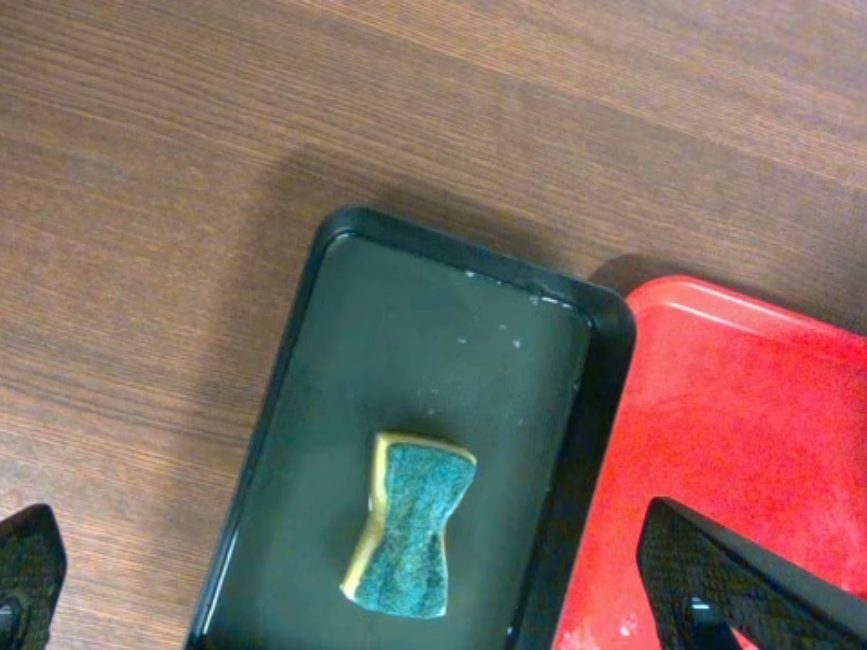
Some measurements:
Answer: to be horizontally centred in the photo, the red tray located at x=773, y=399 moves left.
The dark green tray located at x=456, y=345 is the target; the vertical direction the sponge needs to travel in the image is up.
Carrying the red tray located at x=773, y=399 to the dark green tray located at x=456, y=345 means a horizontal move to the left in the frame.
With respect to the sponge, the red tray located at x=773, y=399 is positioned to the right in the frame.
